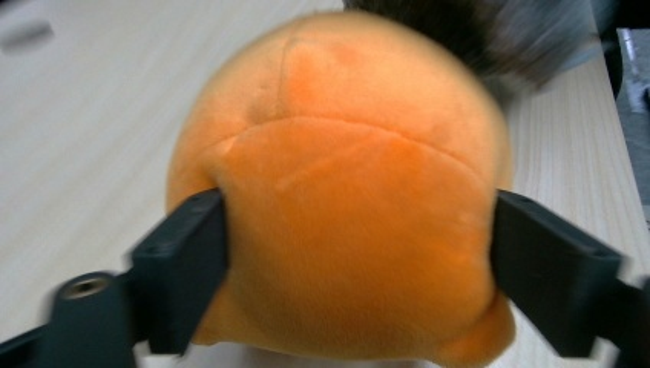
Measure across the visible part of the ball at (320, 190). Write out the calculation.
Physical size ≈ 8.8 cm
Edge pixels: (167, 190), (494, 190)
Size in the image = 494 - 167 = 327 px
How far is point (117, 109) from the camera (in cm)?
25.2
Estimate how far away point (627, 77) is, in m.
1.169
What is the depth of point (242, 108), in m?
0.085
